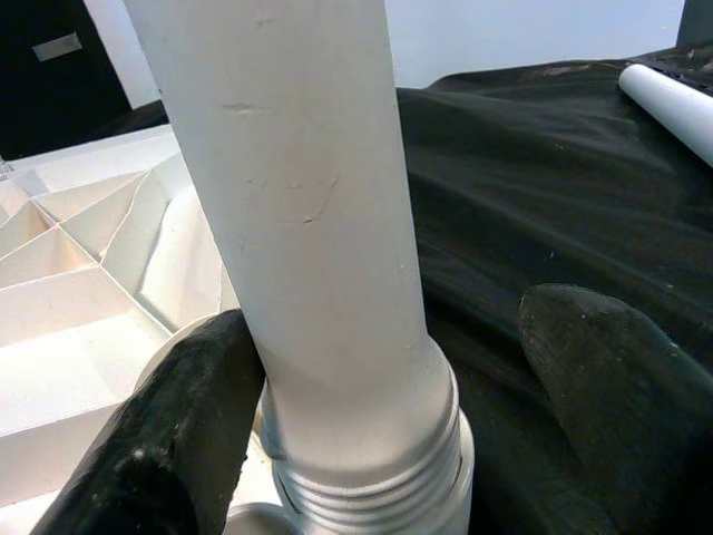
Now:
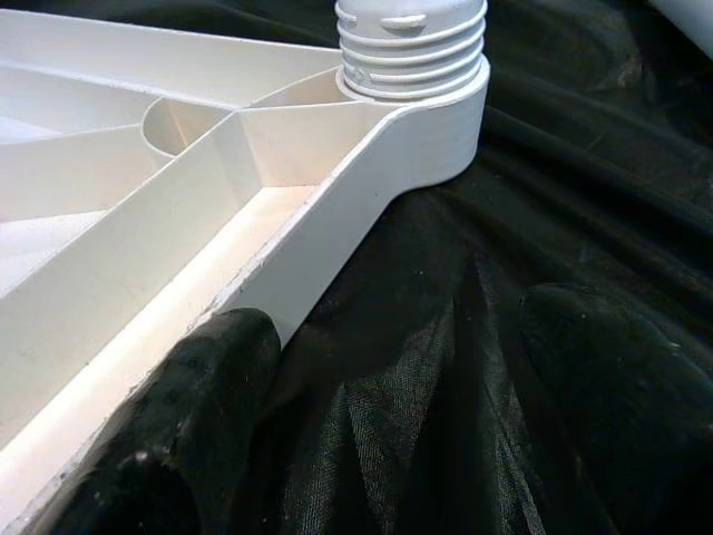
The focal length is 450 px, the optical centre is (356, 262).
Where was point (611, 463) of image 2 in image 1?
on the gripper
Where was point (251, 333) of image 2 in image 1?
on the gripper
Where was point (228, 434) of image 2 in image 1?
on the gripper
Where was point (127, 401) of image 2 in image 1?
on the gripper
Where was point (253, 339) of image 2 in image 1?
on the gripper
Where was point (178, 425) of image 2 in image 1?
on the gripper
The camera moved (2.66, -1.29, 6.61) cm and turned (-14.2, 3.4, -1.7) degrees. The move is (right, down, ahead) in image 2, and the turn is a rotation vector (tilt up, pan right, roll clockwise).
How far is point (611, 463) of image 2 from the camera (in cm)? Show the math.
Same point in image 1: it moves with the camera, so can't triangulate
Depth by eye ≈ 6.8 cm
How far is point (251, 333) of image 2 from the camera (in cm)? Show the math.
Same point in image 1: it moves with the camera, so can't triangulate
Depth by eye ≈ 8.4 cm
